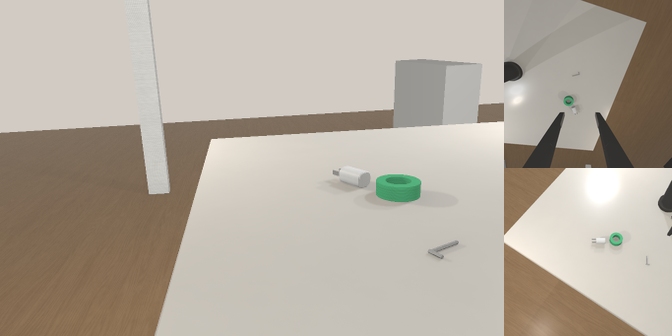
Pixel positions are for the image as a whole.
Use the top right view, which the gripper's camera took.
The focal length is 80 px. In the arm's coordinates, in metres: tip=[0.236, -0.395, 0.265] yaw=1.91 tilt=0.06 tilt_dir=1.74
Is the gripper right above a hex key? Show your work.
Hex key: pixel (576, 75)
Where the gripper would land: (577, 75)
Error right in the picture ≈ -0.005 m
Error up in the picture ≈ 0.004 m
Picture right, in the arm's axes = (cos(yaw), sin(yaw)) = (cos(1.91), sin(1.91)) = (-0.333, 0.943)
Picture up, in the arm's axes = (-sin(yaw), cos(yaw)) = (-0.943, -0.333)
Move = error right × picture right + error up × picture up = -0.005 × (-0.333, 0.943) + 0.004 × (-0.943, -0.333) = (-0.002, -0.006) m
New position = tip + move = (0.236, -0.395) + (-0.002, -0.006) = (0.234, -0.401) m
Distance to move = √((-0.002)² + (-0.006)²) = 0.006 m
Lined up (within 0.02 m)? 0.006 < 0.02, so yes
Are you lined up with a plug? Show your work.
Plug: pixel (574, 109)
Where the gripper would land: (577, 75)
Error right in the picture ≈ -0.020 m
Error up in the picture ≈ -0.194 m
Picture right, in the arm's axes = (cos(yaw), sin(yaw)) = (cos(1.91), sin(1.91)) = (-0.333, 0.943)
Picture up, in the arm's axes = (-sin(yaw), cos(yaw)) = (-0.943, -0.333)
Move = error right × picture right + error up × picture up = -0.020 × (-0.333, 0.943) + (-0.194) × (-0.943, -0.333) = (0.190, 0.046) m
New position = tip + move = (0.236, -0.395) + (0.190, 0.046) = (0.426, -0.349) m
Distance to move = √(0.190² + 0.046²) = 0.195 m
Lined up (within 0.02 m)? 0.195 ≥ 0.02, so no
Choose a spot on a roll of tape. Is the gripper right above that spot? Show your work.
Roll of tape: pixel (568, 103)
Where the gripper would land: (577, 75)
Error right in the picture ≈ -0.055 m
Error up in the picture ≈ -0.159 m
Picture right, in the arm's axes = (cos(yaw), sin(yaw)) = (cos(1.91), sin(1.91)) = (-0.333, 0.943)
Picture up, in the arm's axes = (-sin(yaw), cos(yaw)) = (-0.943, -0.333)
Move = error right × picture right + error up × picture up = -0.055 × (-0.333, 0.943) + (-0.159) × (-0.943, -0.333) = (0.168, 0.001) m
New position = tip + move = (0.236, -0.395) + (0.168, 0.001) = (0.404, -0.394) m
Distance to move = √(0.168² + 0.001²) = 0.168 m
Lined up (within 0.02 m)? 0.168 ≥ 0.02, so no
